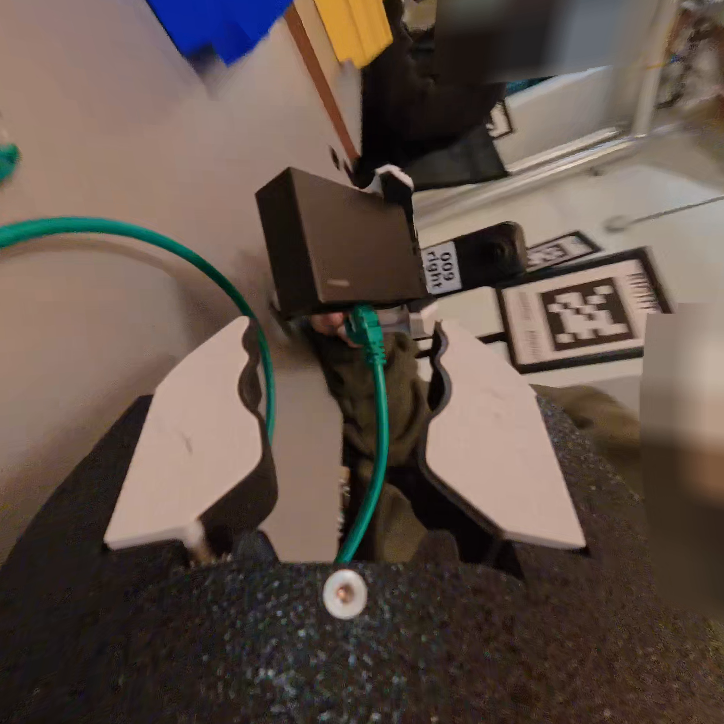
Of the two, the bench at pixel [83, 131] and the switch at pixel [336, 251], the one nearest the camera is the switch.
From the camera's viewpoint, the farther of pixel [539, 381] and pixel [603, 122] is pixel [603, 122].
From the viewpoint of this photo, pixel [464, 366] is 100 millimetres away.
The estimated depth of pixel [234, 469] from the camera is 70 millimetres.
